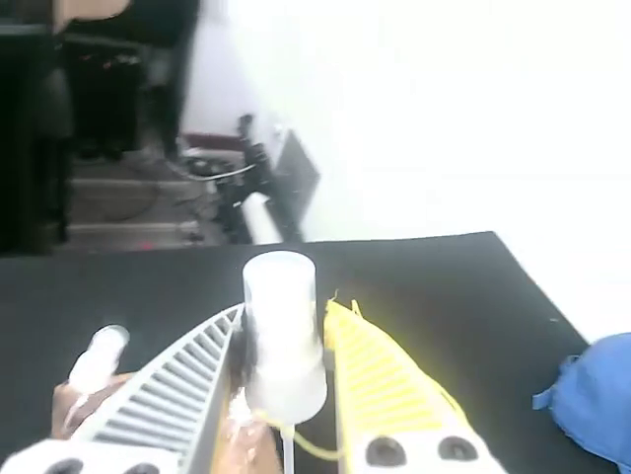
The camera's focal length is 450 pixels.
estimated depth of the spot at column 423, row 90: 0.94 m
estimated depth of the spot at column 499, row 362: 0.59 m
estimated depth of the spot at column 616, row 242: 0.68 m
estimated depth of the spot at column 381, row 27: 1.02 m
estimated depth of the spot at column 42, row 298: 0.45 m
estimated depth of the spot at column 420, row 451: 0.08 m
